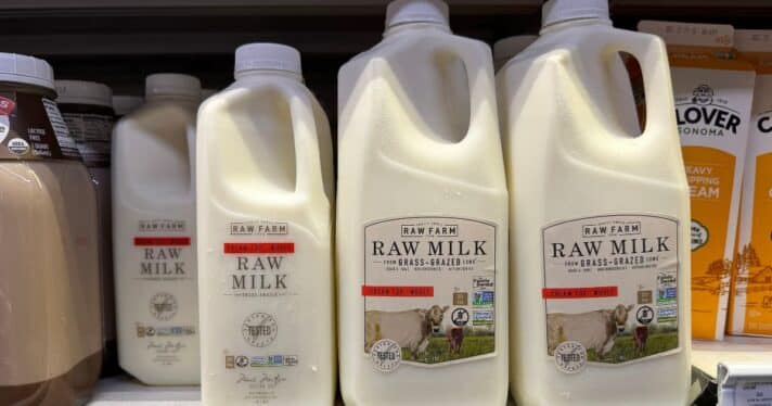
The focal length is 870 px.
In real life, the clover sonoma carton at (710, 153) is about 0.224 metres long.
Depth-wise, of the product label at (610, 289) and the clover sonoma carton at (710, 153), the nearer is the product label.
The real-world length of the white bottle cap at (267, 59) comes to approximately 0.040 metres.
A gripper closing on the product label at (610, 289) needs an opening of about 0.084 metres.
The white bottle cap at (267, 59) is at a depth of 0.560 metres.
